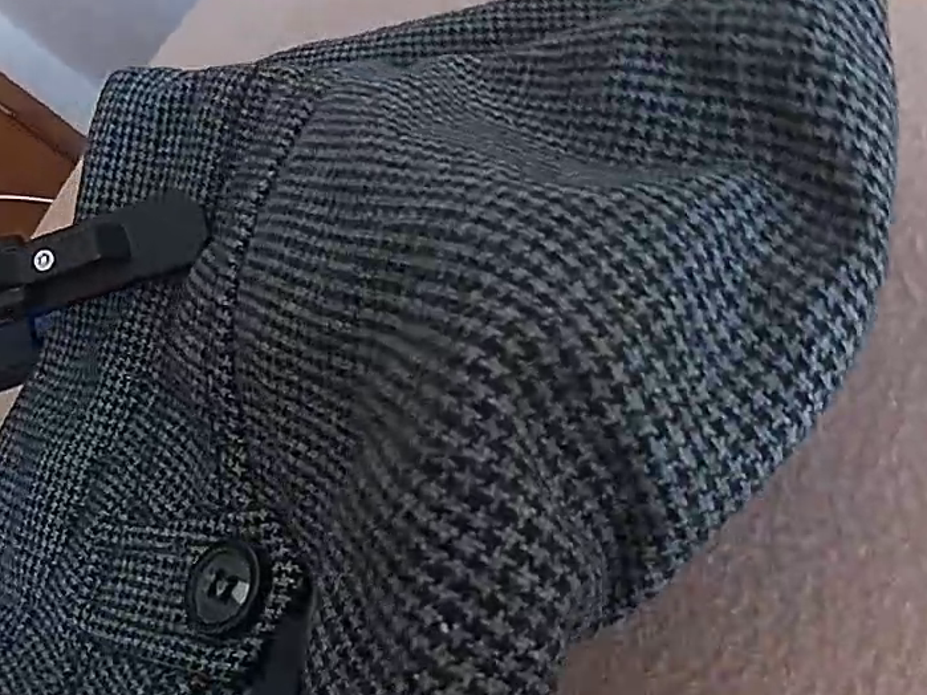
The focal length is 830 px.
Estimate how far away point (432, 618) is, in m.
0.087
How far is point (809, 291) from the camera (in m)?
0.094
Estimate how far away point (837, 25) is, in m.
0.092
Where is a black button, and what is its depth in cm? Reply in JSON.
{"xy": [224, 594], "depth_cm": 12.7}
